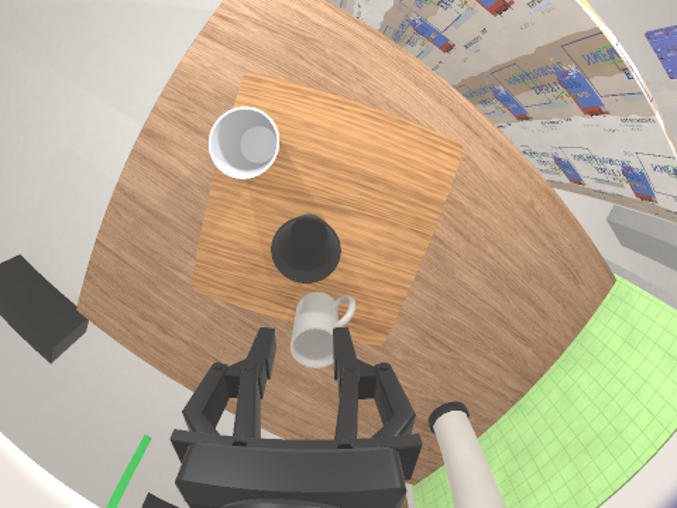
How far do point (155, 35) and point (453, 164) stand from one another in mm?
1406

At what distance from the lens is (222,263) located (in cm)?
48.2

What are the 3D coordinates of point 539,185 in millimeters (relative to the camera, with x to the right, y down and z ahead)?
(344, -115, 466)

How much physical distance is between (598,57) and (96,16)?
1.915 metres

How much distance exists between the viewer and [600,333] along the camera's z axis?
0.516 metres

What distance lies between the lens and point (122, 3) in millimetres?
946

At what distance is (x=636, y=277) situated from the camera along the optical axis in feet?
3.534

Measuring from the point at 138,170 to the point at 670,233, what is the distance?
196.6cm

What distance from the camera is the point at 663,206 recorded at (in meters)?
0.449

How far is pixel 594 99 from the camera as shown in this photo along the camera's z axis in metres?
0.411

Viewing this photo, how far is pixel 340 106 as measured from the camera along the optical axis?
420mm

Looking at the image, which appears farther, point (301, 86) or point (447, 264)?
point (447, 264)

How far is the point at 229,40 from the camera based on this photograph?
0.379 m

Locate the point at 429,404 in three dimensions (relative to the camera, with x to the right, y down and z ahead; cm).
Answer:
(19.0, 30.6, 59.4)

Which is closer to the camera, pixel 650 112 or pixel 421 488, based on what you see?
pixel 650 112

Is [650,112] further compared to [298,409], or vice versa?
[298,409]

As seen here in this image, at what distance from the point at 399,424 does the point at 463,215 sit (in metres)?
0.428
